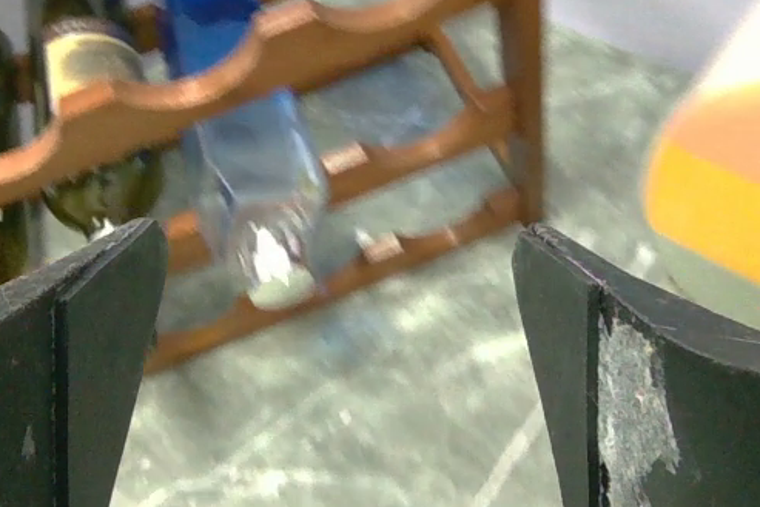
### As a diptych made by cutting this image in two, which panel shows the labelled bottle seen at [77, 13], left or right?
left

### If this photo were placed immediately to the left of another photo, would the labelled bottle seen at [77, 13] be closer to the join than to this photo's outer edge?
no

